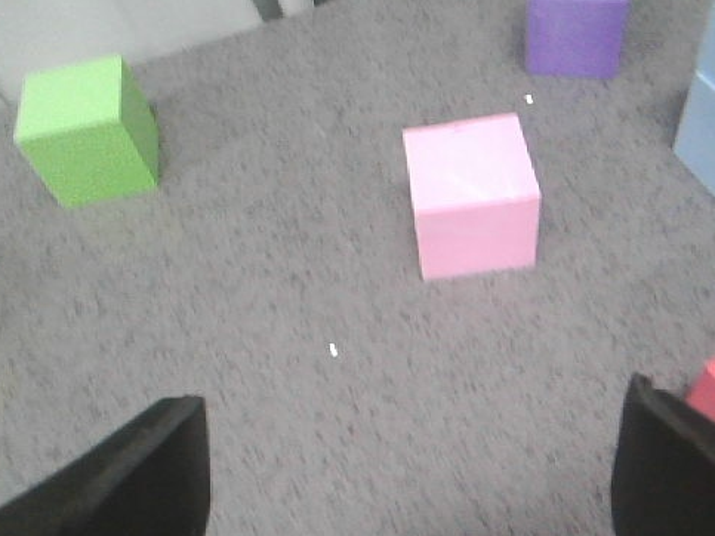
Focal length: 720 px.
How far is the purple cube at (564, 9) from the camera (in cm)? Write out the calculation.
Physical size ~ 5.8 cm
Edge pixels: (529, 7), (626, 14)
Apparent size = sqrt((626 - 529)**2 + (14 - 7)**2) = 97 px
Depth = focal length * physical size / apparent size = 720 * 5.8 / 97 = 43.1 cm
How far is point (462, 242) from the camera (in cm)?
37.2
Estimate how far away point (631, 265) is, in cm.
39.0
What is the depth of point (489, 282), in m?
0.394
